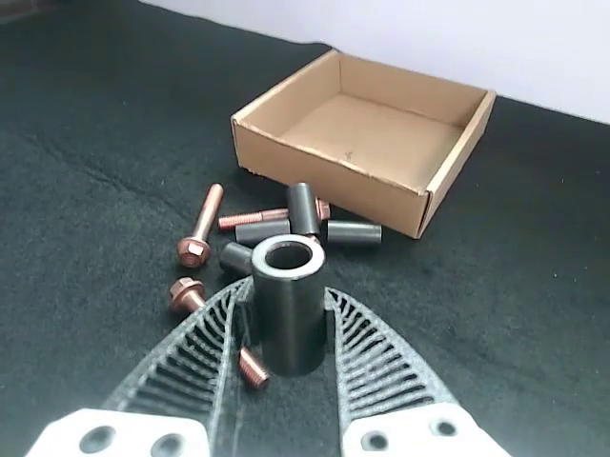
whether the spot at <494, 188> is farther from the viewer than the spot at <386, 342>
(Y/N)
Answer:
Y
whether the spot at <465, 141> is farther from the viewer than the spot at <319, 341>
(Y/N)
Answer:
Y
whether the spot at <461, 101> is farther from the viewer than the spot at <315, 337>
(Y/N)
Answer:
Y
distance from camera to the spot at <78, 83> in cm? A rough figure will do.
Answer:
42 cm, roughly.
